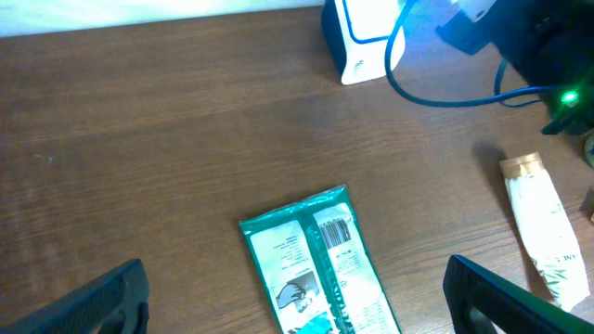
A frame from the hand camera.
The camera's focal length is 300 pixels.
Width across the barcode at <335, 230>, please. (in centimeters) about 3 cm
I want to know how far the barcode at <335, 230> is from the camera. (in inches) about 15 in
